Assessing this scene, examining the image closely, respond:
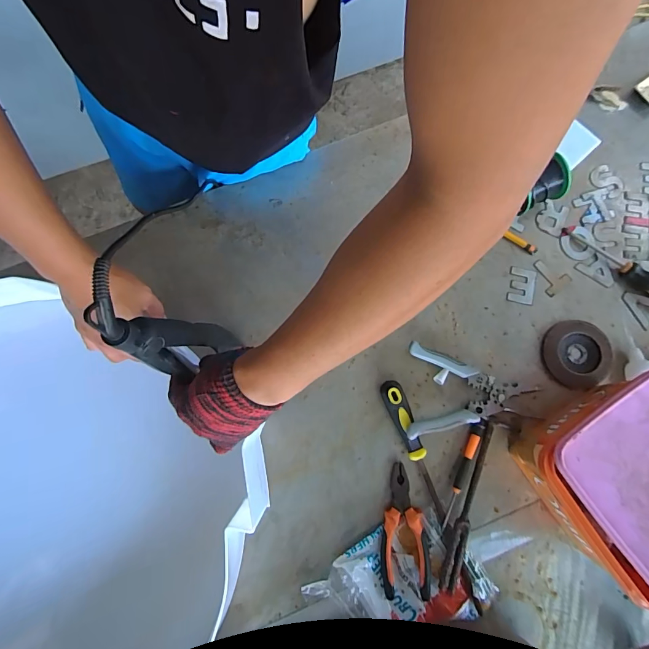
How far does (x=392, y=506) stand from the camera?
1.673ft

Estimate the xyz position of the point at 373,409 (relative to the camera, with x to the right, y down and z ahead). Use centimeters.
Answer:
(6.9, 11.9, 53.9)

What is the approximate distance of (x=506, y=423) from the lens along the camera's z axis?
539 millimetres

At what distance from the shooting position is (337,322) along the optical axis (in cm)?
29.2

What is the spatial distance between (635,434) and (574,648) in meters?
0.300

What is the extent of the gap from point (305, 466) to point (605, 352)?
0.454 meters

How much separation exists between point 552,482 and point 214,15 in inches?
19.84

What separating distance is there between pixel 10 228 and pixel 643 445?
66.2cm

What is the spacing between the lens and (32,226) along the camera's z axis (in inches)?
13.68

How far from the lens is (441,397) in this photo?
0.543 metres

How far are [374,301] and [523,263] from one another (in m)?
0.409

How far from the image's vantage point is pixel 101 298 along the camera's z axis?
260mm

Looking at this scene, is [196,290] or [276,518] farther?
[196,290]

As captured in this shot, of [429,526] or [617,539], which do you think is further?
[429,526]

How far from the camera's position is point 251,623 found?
48.8 cm

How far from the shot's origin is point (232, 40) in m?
0.241

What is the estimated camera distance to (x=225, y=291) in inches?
22.37

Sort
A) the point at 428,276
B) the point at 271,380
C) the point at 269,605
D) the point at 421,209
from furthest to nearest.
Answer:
the point at 269,605
the point at 271,380
the point at 428,276
the point at 421,209

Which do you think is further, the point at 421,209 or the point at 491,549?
the point at 491,549

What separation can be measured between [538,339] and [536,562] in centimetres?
29.8

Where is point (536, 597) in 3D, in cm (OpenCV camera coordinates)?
(27.6, 35.6, 50.2)

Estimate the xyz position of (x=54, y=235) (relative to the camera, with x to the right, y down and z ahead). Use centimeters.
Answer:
(-25.5, -8.4, 36.3)

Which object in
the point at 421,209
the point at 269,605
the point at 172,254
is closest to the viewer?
the point at 421,209
